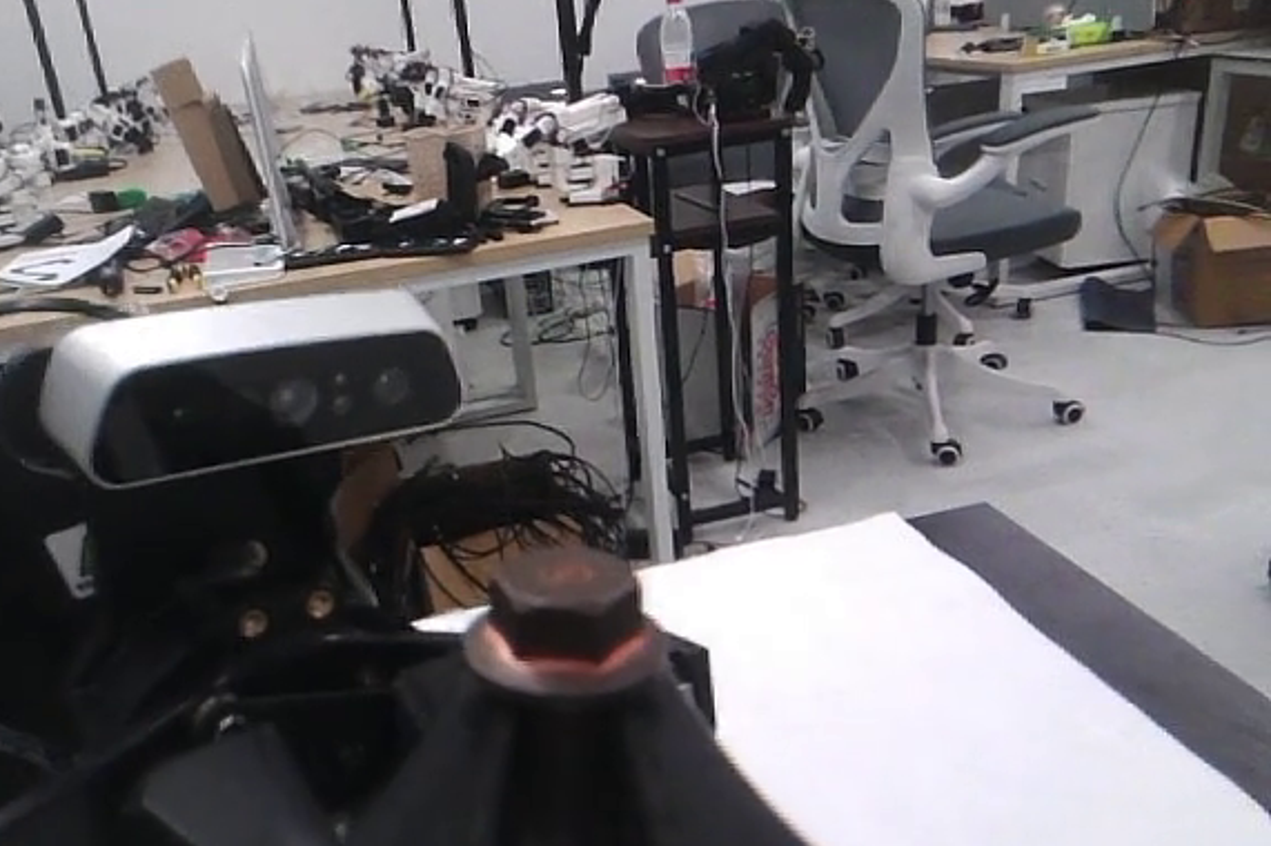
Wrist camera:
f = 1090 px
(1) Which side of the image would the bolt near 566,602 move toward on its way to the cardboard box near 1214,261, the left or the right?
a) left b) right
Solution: b
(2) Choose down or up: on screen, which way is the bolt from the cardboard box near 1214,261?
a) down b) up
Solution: a
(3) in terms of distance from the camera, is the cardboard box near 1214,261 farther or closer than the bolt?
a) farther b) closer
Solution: a
